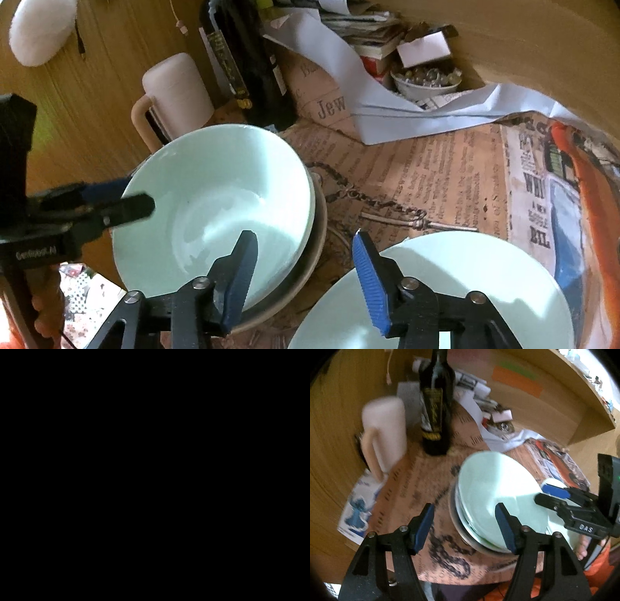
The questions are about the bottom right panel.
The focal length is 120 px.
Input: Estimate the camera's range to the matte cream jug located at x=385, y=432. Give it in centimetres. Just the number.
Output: 14.8
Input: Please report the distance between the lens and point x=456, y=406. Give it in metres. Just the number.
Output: 0.246
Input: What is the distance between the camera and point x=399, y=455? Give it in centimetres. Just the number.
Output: 19.7
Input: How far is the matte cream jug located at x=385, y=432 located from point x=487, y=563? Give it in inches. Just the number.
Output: 9.8
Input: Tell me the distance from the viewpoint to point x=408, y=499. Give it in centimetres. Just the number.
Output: 18.6
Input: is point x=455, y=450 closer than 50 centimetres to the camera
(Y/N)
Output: Y.
